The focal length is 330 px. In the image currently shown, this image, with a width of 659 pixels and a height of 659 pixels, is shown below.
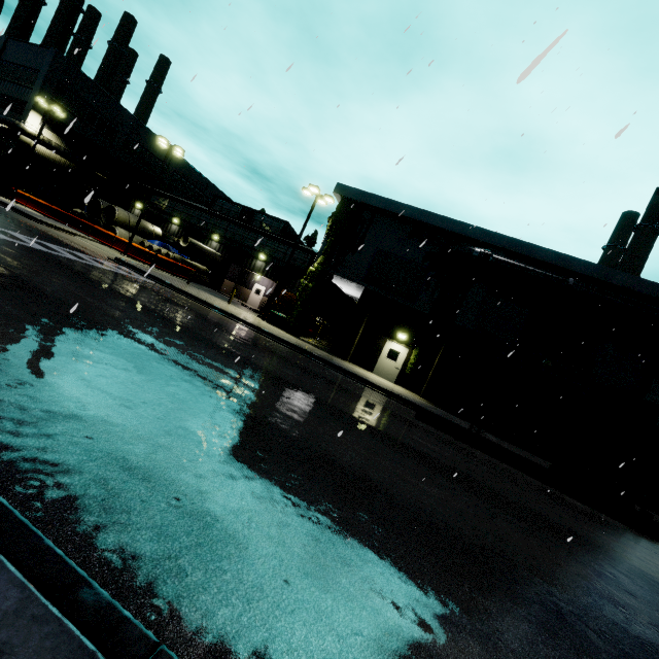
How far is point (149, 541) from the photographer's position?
8.85ft

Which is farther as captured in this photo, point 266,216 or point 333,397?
point 266,216

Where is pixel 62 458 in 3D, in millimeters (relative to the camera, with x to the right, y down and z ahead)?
(-2552, 1234, 3146)

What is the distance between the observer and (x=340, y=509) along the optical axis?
442cm

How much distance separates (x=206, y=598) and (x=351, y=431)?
19.0 ft

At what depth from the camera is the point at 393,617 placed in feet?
9.96

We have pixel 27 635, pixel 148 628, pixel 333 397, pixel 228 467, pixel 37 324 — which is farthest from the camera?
pixel 333 397

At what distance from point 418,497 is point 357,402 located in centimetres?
593

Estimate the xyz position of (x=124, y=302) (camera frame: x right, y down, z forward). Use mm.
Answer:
(-6838, -908, 10969)

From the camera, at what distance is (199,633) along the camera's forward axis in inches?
86.0

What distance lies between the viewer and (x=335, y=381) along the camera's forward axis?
548 inches

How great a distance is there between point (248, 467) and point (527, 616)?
12.5 feet

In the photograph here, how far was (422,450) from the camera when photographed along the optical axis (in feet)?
30.3

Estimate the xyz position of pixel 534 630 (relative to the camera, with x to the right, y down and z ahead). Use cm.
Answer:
(233, 341, 373)

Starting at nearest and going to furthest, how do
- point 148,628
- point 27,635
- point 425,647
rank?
1. point 27,635
2. point 148,628
3. point 425,647

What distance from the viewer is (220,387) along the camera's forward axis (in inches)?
276

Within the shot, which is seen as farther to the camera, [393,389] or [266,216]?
[266,216]

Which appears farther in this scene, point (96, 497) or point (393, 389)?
point (393, 389)

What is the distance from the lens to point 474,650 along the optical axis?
10.1 ft

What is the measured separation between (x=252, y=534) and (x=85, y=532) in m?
1.41

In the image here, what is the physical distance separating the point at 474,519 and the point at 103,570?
19.6ft

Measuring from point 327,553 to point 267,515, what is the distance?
2.49ft

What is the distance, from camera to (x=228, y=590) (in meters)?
2.58
